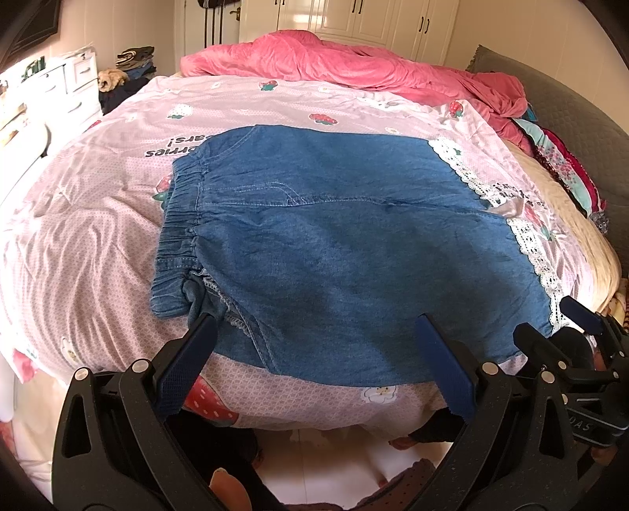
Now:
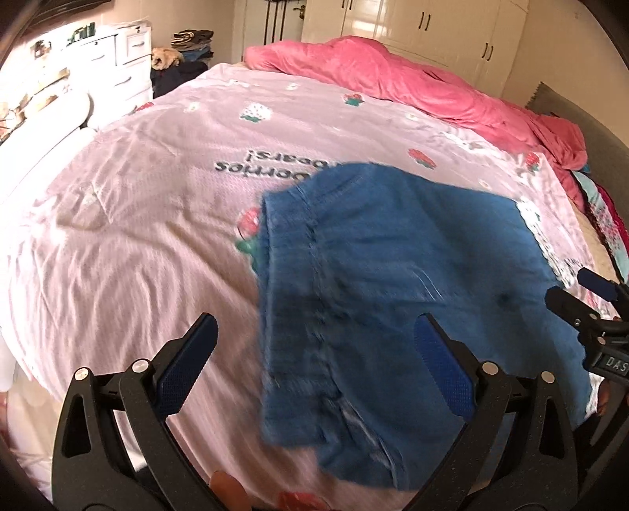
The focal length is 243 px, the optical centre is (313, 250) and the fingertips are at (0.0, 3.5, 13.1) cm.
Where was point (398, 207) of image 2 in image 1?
[277, 149]
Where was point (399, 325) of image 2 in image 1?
[259, 222]
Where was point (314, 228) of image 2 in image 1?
[204, 174]
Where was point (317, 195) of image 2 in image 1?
[209, 153]
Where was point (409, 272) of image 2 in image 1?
[275, 188]
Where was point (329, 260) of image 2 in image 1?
[209, 188]
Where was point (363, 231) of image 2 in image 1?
[239, 168]
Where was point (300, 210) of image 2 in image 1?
[196, 165]
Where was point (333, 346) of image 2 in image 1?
[202, 237]
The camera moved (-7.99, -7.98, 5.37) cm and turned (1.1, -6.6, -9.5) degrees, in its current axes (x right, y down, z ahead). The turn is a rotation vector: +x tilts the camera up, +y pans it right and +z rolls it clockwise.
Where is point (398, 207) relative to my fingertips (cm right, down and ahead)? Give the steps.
Match in image 1: (277, 149)
Lens distortion: too large to triangulate
Estimated depth ≈ 23.4 cm
Right of the camera ≈ 8.6 cm
Down from the camera ≈ -4.4 cm
From the fingertips = (right, down, depth) - fingertips = (8.6, -4.4, 23.4) - (0.0, 3.5, 13.1) = (8.6, -7.9, 10.3) cm
Would closing now pinch that exact spot? no
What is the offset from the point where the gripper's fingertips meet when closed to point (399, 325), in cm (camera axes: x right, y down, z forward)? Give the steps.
Match in image 1: (259, 222)
Lens distortion: too large to triangulate
Estimated depth ≈ 15.9 cm
Right of the camera ≈ 6.1 cm
Down from the camera ≈ 5.3 cm
From the fingertips = (right, down, depth) - fingertips = (6.1, 5.3, 15.9) - (0.0, 3.5, 13.1) = (6.1, 1.8, 2.8) cm
Would closing now pinch that exact spot? no
